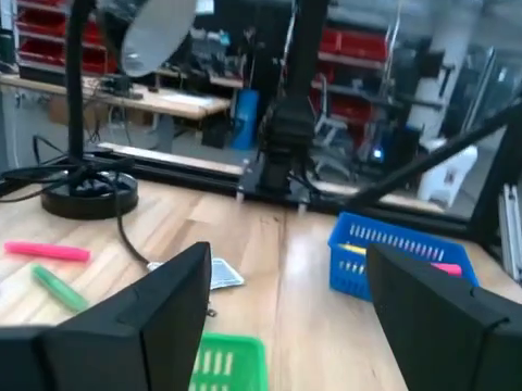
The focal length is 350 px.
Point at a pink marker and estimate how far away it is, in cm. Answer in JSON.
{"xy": [64, 253], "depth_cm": 36.6}
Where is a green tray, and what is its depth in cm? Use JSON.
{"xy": [231, 356], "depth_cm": 22.4}
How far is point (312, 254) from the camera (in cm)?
46.6
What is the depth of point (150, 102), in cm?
182.8
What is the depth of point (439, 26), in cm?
390.1
